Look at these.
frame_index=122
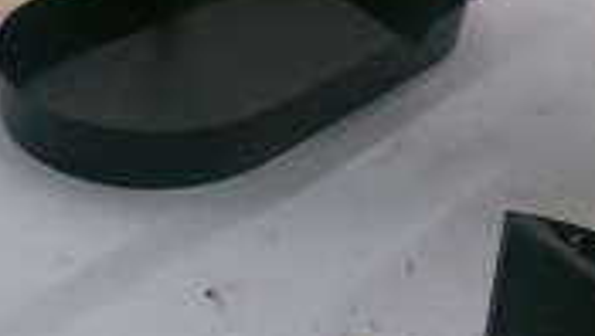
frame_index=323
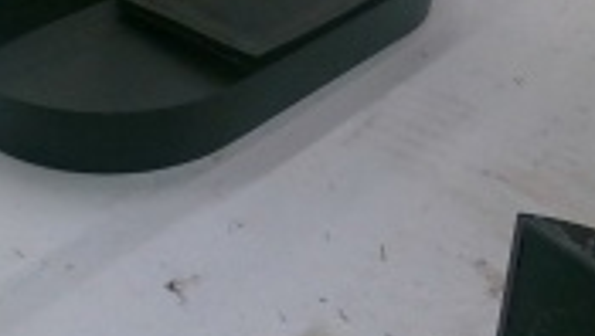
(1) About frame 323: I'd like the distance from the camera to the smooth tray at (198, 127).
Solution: That's 0.30 metres.
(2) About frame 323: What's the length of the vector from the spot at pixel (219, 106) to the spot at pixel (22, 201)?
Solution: ~0.09 metres
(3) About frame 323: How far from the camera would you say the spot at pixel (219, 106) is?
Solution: Around 0.31 metres.
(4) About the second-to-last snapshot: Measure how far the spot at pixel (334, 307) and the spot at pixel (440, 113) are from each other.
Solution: I get 0.16 metres.
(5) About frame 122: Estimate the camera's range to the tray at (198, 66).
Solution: 0.40 metres, roughly.
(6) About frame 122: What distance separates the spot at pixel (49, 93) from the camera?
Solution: It's about 0.36 metres away.
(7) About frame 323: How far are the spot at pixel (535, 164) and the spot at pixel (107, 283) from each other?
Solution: approx 0.19 metres
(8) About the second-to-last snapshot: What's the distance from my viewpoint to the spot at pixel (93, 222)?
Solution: About 0.29 metres from the camera.
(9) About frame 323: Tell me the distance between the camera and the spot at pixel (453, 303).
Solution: I'd say 0.27 metres.
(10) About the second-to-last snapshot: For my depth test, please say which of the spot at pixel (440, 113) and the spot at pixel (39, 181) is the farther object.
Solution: That would be the spot at pixel (440, 113).
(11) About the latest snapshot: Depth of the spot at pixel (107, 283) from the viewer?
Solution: That's 0.25 metres.
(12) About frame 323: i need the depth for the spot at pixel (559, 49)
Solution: I'd estimate 0.43 metres.
